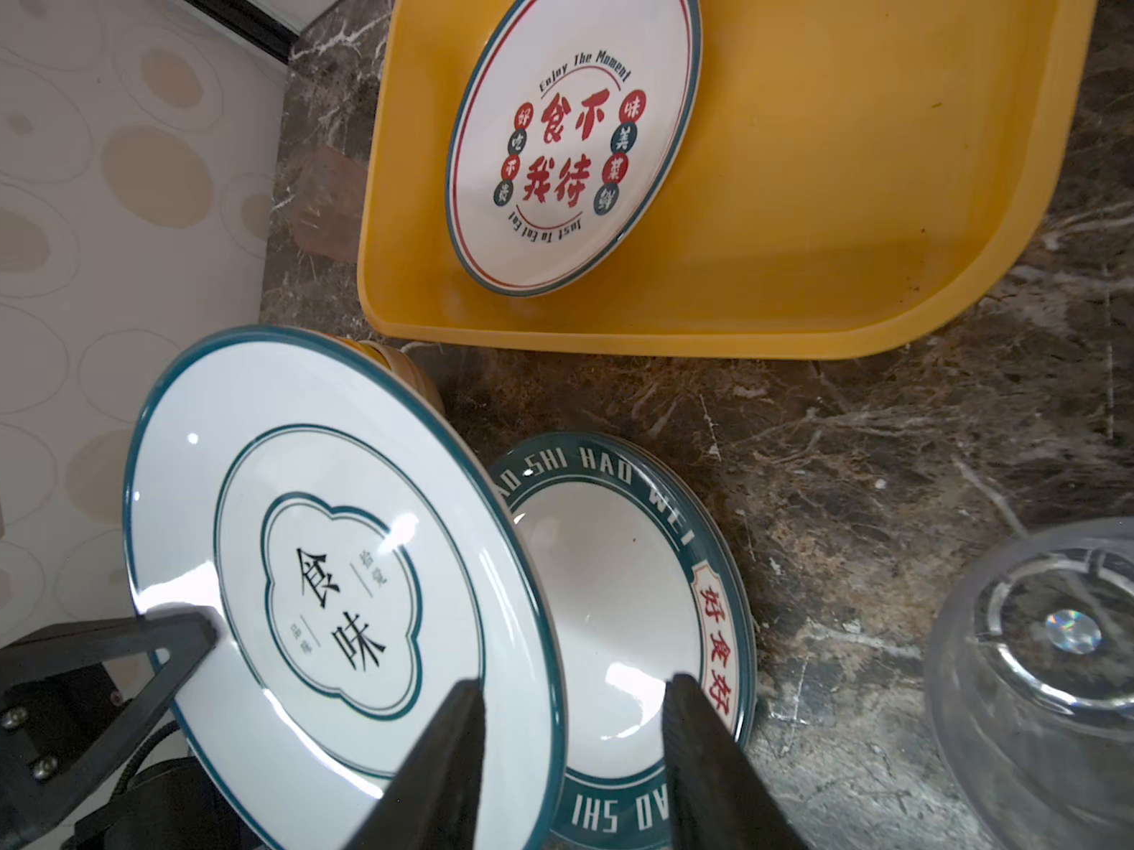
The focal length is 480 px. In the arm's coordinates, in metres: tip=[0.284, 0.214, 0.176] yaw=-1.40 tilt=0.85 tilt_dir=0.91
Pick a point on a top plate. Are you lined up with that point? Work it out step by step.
Top plate: pixel (577, 103)
Where the gripper would land if lowered straight down: (787, 578)
Gap right in the image ≈ -0.100 m
Gap up in the image ≈ 0.261 m
Image right, in the arm's axes = (cos(yaw), sin(yaw)) = (cos(-1.40), sin(-1.40)) = (0.170, -0.985)
Image up, in the arm's axes = (-sin(yaw), cos(yaw)) = (0.985, 0.170)
Move = gap right × image right + gap up × image up = -0.100 × (0.170, -0.985) + 0.261 × (0.985, 0.170) = (0.240, 0.143) m
Goal = tip + move = (0.284, 0.214) + (0.240, 0.143) = (0.524, 0.357) m
Length of the move = √(0.240² + 0.143²) = 0.279 m
Lined up (within 0.02 m)? 0.279 ≥ 0.02, so no
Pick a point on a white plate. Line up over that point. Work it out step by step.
White plate: pixel (319, 515)
Where the gripper would land if lowered straight down: (787, 578)
Gap right in the image ≈ -0.120 m
Gap up in the image ≈ 0.031 m
Image right, in the arm's axes = (cos(yaw), sin(yaw)) = (cos(-1.40), sin(-1.40)) = (0.170, -0.985)
Image up, in the arm's axes = (-sin(yaw), cos(yaw)) = (0.985, 0.170)
Move = gap right × image right + gap up × image up = -0.120 × (0.170, -0.985) + 0.031 × (0.985, 0.170) = (0.010, 0.123) m
Goal = tip + move = (0.284, 0.214) + (0.010, 0.123) = (0.294, 0.337) m
Length of the move = √(0.010² + 0.123²) = 0.123 m
Lined up to begin with (within 0.02 m)? 0.123 ≥ 0.02, so no
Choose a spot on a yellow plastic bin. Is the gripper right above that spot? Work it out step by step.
Yellow plastic bin: pixel (850, 202)
Where the gripper would land if lowered straight down: (787, 578)
Gap right in the image ≈ 0.038 m
Gap up in the image ≈ 0.159 m
Image right, in the arm's axes = (cos(yaw), sin(yaw)) = (cos(-1.40), sin(-1.40)) = (0.170, -0.985)
Image up, in the arm's axes = (-sin(yaw), cos(yaw)) = (0.985, 0.170)
Move = gap right × image right + gap up × image up = 0.038 × (0.170, -0.985) + 0.159 × (0.985, 0.170) = (0.163, -0.010) m
Goal = tip + move = (0.284, 0.214) + (0.163, -0.010) = (0.447, 0.204) m
Length of the move = √(0.163² + (-0.010)²) = 0.163 m
Lined up (within 0.02 m)? 0.163 ≥ 0.02, so no
